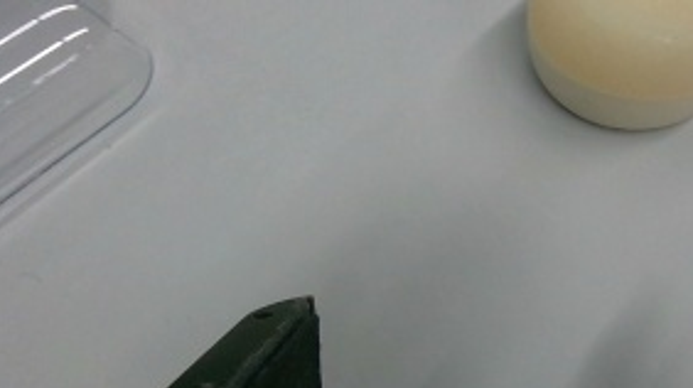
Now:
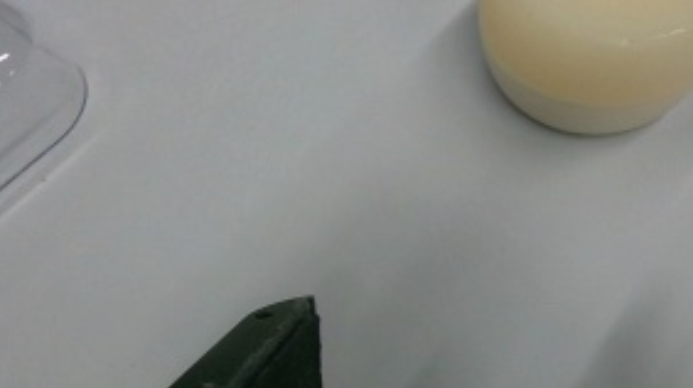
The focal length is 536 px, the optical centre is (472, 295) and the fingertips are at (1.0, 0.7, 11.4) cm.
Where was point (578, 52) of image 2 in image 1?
[623, 47]
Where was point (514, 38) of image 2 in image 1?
[564, 31]
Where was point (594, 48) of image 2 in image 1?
[638, 43]
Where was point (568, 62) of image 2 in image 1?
[613, 56]
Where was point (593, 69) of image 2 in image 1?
[636, 63]
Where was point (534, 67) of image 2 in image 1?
[580, 59]
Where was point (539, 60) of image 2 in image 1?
[585, 52]
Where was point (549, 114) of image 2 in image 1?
[588, 107]
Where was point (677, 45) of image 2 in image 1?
out of view
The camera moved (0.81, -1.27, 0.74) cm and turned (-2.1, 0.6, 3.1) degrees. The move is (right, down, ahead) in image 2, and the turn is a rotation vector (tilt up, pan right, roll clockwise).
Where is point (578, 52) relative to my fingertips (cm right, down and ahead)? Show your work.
Same point in image 1: (623, 47)
Lens distortion: small
Without the rotation = (623, 47) rotated by (2.1, -0.6, -3.1) degrees = (605, 16)
Shift in y = 16 - 52 = -36 px
Pixels from centre = 16 - 295 = -279 px
Depth = (focal length * move down - pixels from centre * move ahead) / shift = (536 * (-1.27) - (-279) * 0.74) / (-36) = (-680.72 - (-206.46)) / (-36) = -474.26 / (-36) = 13.2 cm
Right of the camera = (x - centre x) * depth / focal length = (578 - 472) * 13.2 / 536 = 2.6 cm
Down from the camera = (y - centre y) * depth / focal length = (52 - 295) * 13.2 / 536 = -6.0 cm
From the fingertips = (right, down, depth) - fingertips = (2.6, -6.0, 13.2) - (1.0, 0.7, 11.4) = (1.6, -6.7, 1.8) cm
Between the fingers? no
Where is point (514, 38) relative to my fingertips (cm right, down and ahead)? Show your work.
Same point in image 1: (564, 31)
Lens distortion: small
Without the rotation = (564, 31) rotated by (2.1, -0.6, -3.1) degrees = (545, 2)
Shift in y = 2 - 38 = -36 px
Pixels from centre = 2 - 295 = -293 px
Depth = (focal length * move down - pixels from centre * move ahead) / shift = (536 * (-1.27) - (-293) * 0.74) / (-36) = (-680.72 - (-216.82)) / (-36) = -463.9 / (-36) = 12.9 cm
Right of the camera = (x - centre x) * depth / focal length = (514 - 472) * 12.9 / 536 = 1.0 cm
Down from the camera = (y - centre y) * depth / focal length = (38 - 295) * 12.9 / 536 = -6.2 cm
From the fingertips = (right, down, depth) - fingertips = (1.0, -6.2, 12.9) - (1.0, 0.7, 11.4) = (0.0, -6.9, 1.5) cm
Between the fingers? no
